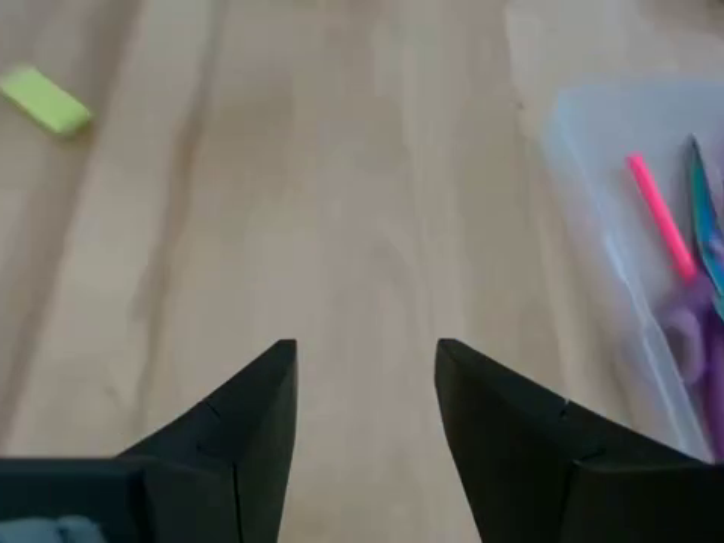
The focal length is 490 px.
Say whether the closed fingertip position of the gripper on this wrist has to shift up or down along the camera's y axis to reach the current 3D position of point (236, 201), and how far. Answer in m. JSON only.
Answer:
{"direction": "up", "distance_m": 0.053}

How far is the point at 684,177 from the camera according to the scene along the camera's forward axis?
0.309 meters

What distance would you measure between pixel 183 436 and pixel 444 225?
0.211 meters

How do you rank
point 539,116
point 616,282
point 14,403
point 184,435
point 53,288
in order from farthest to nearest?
point 539,116 → point 616,282 → point 53,288 → point 14,403 → point 184,435

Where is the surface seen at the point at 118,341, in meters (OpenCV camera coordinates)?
(-0.101, 0.029, 0.192)

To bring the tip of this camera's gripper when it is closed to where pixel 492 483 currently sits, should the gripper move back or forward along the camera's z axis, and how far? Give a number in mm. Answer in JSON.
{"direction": "back", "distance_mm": 29}

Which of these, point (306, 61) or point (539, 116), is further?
point (539, 116)

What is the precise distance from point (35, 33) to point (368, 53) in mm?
185

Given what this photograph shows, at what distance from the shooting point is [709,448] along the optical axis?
0.210 meters

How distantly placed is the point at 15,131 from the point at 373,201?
0.580 ft

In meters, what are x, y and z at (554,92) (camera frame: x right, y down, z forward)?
(0.121, -0.114, 0.321)

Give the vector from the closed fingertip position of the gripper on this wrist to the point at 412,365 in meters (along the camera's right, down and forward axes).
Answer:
(0.021, 0.023, 0.111)

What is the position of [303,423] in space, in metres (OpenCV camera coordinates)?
(-0.024, 0.062, 0.199)

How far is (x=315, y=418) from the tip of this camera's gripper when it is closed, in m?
0.102

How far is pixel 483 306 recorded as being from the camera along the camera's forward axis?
243 millimetres

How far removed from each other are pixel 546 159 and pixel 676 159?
0.087m

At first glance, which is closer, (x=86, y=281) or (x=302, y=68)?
(x=86, y=281)

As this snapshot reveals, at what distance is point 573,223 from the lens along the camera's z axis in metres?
0.275

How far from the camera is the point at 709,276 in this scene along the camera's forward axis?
26.3 cm

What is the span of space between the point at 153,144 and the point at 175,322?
9.4cm

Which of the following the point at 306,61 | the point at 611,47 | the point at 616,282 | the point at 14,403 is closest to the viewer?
the point at 14,403

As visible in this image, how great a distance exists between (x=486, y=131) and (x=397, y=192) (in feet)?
0.247

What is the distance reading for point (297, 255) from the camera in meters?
0.229

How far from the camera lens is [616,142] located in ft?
1.013

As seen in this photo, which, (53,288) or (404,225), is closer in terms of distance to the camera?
(53,288)

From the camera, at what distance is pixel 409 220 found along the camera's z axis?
0.829 feet

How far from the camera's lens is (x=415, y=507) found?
0.196 metres
